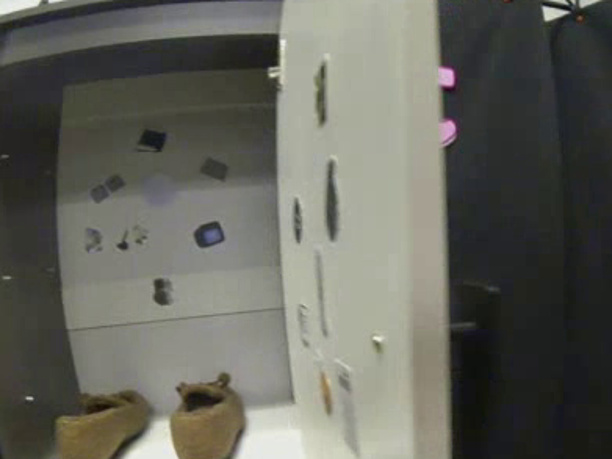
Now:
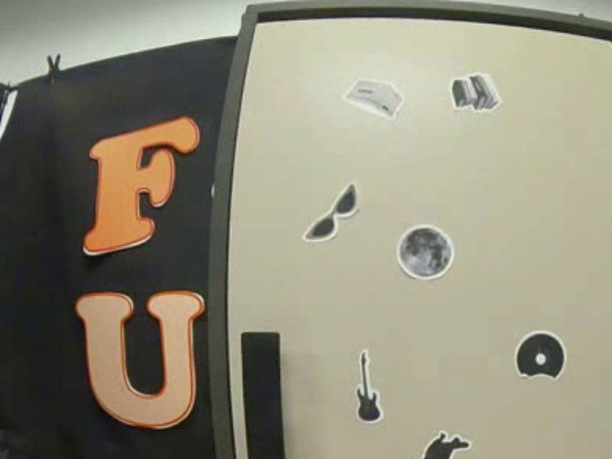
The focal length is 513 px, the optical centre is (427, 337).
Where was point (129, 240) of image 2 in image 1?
out of view
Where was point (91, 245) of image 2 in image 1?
out of view
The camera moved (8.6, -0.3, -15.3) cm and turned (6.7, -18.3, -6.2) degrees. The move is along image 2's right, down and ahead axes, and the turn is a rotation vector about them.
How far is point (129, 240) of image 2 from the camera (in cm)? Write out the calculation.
Match in image 1: out of view, so can't triangulate
Depth: about 78.1 cm
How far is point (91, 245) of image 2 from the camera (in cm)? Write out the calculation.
Match in image 1: out of view, so can't triangulate
Depth: about 77.7 cm
